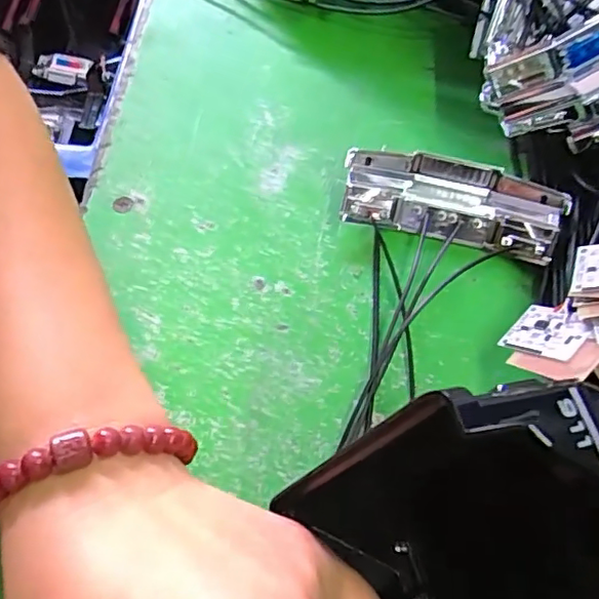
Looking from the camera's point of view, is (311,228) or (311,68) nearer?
(311,228)

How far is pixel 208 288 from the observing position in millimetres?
278

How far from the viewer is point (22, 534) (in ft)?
0.531

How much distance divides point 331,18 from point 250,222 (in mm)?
143

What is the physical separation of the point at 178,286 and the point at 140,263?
2.2cm

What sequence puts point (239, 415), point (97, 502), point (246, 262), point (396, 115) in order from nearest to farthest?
1. point (97, 502)
2. point (239, 415)
3. point (246, 262)
4. point (396, 115)

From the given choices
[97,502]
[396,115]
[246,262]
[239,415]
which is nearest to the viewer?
[97,502]

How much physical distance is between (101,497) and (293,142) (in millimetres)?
207

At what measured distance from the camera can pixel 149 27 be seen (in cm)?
35.5

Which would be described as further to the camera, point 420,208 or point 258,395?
point 420,208

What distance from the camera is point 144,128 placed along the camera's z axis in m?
0.319

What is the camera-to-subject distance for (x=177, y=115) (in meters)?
0.324

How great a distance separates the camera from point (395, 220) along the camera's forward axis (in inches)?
11.37

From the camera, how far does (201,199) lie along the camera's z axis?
29.7cm

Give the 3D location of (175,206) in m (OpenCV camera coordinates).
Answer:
(-0.059, -0.044, 0.295)

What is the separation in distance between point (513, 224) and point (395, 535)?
147 millimetres

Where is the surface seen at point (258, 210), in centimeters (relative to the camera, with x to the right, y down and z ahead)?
(-1.9, -4.2, 29.6)

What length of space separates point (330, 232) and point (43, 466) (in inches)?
6.62

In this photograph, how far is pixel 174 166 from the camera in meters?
0.306

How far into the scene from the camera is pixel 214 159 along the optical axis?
0.309m

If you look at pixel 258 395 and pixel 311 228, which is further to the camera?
pixel 311 228

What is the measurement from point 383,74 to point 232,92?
0.270 ft

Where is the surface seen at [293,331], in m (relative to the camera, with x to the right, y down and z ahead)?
(-0.002, 0.014, 0.268)
